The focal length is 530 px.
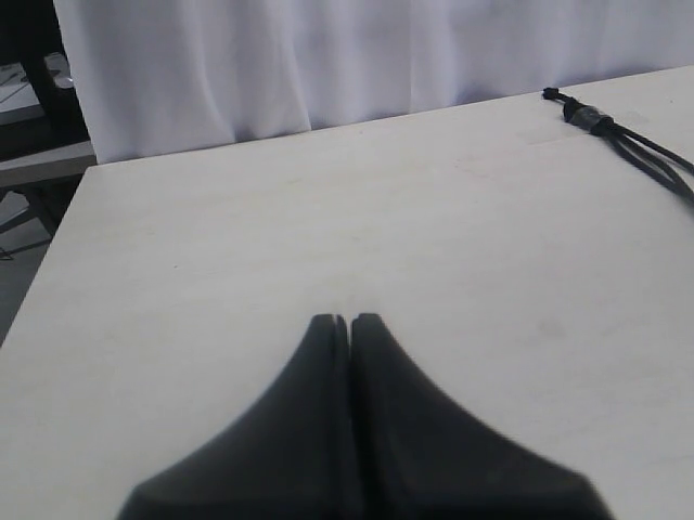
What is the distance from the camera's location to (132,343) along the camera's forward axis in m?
0.397

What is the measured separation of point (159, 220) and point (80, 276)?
9.4cm

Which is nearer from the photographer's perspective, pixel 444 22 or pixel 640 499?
pixel 640 499

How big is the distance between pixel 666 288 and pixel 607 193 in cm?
12.8

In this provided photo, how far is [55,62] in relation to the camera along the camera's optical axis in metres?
0.718

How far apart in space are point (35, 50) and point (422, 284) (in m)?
0.600

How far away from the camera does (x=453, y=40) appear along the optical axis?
0.639 meters

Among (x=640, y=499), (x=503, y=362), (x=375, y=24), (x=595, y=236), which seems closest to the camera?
(x=640, y=499)

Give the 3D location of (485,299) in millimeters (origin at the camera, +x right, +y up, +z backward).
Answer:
(104, -47, -395)

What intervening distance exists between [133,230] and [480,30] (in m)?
0.452

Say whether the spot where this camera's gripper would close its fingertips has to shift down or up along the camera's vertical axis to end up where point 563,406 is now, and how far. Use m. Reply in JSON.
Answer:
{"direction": "down", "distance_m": 0.069}

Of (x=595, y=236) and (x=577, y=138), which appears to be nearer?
(x=595, y=236)

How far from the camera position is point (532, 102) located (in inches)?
26.05

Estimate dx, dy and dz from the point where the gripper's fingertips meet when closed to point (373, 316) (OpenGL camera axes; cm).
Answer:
(1.9, -2.7, -26.7)

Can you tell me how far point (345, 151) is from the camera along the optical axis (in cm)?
61.1

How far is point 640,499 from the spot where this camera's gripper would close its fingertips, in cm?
23.3

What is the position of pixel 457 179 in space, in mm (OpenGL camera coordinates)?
(112, 57, -535)

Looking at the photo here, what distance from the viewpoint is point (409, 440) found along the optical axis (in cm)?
6.7

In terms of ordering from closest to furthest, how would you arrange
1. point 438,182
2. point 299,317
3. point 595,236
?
point 299,317, point 595,236, point 438,182

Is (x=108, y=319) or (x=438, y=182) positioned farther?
(x=438, y=182)

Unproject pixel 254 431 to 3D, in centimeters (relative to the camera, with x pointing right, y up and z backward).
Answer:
(-1.2, -2.6, -7.0)

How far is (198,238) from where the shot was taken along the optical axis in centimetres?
49.9

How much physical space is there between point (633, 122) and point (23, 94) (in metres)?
0.817

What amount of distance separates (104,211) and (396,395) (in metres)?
0.545

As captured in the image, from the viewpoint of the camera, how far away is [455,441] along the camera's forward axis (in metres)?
0.066

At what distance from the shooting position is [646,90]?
65.2cm

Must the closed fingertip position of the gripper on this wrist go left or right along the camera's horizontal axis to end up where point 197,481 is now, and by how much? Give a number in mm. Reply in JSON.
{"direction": "left", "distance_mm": 17}
